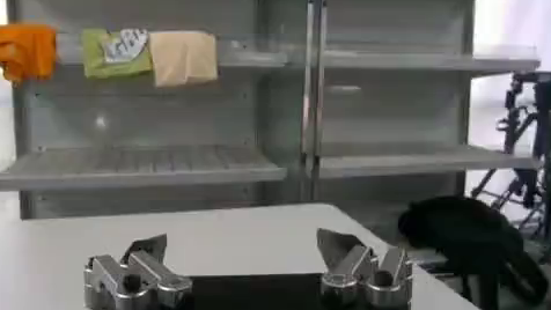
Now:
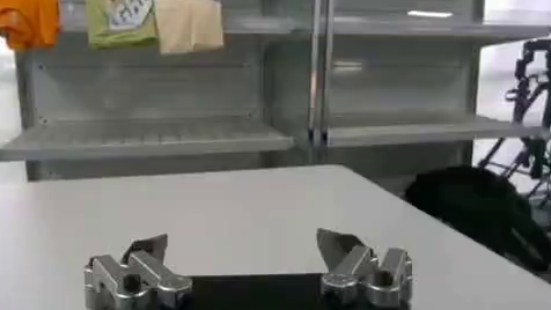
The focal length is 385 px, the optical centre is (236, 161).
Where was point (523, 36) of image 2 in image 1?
[511, 70]
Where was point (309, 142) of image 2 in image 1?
[302, 173]
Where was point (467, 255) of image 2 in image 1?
[450, 304]
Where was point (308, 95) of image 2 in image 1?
[300, 126]
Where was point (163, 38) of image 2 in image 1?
[158, 71]
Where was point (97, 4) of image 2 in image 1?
[94, 37]
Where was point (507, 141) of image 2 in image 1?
[498, 172]
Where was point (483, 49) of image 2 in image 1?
[473, 80]
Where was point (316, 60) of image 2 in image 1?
[309, 92]
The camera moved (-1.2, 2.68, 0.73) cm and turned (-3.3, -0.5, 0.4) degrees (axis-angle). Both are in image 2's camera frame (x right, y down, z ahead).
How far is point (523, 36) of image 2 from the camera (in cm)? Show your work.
In image 1: (511, 70)
Lens distortion: small
Corrected for the turn = (511, 70) rotated by (3.3, 0.5, -0.4) degrees = (520, 44)
Shift in y = 44 - 36 = 8 px, too small to triangulate
Estimated depth: about 137.9 cm
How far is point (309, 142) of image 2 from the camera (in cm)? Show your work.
In image 1: (302, 173)
Lens distortion: small
Corrected for the turn = (302, 173) rotated by (3.3, 0.5, -0.4) degrees = (305, 150)
Shift in y = 150 - 142 = 8 px, too small to triangulate
Estimated depth: about 116.1 cm
